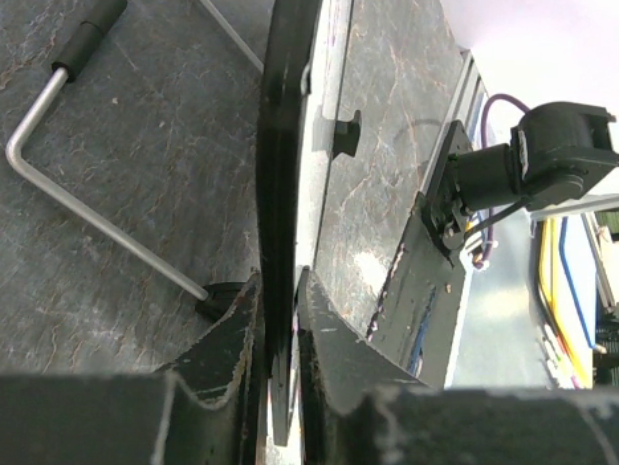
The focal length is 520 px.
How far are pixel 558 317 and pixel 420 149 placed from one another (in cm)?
46.1

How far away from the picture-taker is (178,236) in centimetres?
23.8

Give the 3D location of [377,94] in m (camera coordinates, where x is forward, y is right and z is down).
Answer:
(0.460, 0.060, -0.122)

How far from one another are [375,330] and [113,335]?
0.715ft

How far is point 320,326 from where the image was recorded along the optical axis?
112 millimetres

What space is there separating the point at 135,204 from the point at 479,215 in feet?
1.518

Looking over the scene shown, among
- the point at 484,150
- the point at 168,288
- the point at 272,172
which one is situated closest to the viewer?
the point at 272,172

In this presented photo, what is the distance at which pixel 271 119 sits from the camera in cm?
7.7

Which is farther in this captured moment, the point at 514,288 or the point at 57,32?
the point at 514,288

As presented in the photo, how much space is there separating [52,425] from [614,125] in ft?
1.813

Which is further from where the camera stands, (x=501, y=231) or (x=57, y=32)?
(x=501, y=231)

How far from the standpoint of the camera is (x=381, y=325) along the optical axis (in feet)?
1.261

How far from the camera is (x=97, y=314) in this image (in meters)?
0.196

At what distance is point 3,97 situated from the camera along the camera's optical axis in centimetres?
18.0

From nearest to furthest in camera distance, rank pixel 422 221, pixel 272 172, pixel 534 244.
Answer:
pixel 272 172
pixel 422 221
pixel 534 244

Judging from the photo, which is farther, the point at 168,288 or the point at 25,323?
the point at 168,288

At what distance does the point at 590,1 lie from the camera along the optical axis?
2.189ft

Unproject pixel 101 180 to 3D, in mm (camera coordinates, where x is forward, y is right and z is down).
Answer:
(208, -85, -21)

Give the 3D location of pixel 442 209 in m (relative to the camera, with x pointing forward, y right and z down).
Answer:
(0.505, 0.127, -0.022)

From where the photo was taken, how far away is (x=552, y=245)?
0.867 meters

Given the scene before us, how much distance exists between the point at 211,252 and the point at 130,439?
0.738 ft

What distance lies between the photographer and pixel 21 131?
0.596 ft

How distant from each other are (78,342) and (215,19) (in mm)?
190
